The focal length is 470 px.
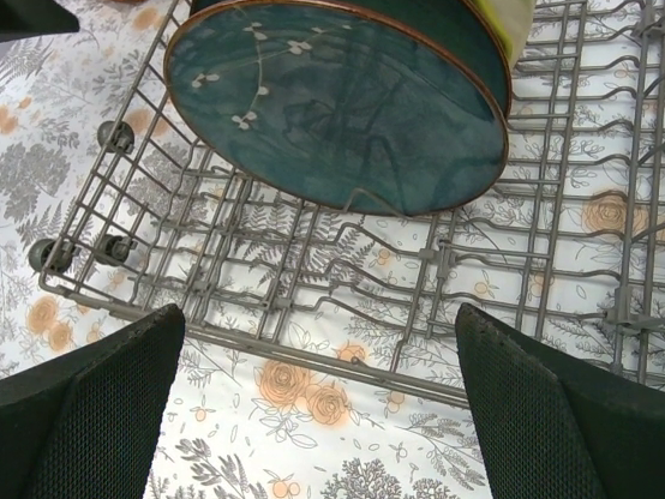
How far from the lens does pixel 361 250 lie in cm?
38.2

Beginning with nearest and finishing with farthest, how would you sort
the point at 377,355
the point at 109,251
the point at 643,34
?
the point at 377,355
the point at 643,34
the point at 109,251

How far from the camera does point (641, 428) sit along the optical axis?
0.201ft

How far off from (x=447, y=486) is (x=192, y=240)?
29.9 centimetres

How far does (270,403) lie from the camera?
0.358 m

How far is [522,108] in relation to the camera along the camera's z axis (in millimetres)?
383

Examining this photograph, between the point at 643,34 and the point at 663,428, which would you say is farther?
the point at 643,34

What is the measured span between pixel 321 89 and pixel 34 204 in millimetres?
460

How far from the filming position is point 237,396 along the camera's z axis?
36.9 cm

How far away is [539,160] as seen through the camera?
35.7cm

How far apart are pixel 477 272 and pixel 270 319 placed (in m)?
0.166

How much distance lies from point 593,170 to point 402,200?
13.8 cm

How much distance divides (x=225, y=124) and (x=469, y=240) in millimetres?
194

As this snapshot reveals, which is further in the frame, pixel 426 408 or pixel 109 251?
pixel 109 251

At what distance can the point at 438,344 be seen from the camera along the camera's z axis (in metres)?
0.332

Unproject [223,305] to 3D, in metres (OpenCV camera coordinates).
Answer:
(-0.094, 0.048, 0.404)

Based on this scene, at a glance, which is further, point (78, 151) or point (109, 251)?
point (78, 151)

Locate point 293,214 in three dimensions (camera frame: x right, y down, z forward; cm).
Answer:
(-3.5, -3.1, 41.8)

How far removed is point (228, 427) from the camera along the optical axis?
14.25 inches

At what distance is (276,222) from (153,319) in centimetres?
29.8

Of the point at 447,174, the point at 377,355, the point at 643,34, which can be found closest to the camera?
the point at 447,174

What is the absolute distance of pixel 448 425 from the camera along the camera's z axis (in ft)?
1.019

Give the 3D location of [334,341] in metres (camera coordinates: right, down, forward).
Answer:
(0.001, 0.070, 0.360)
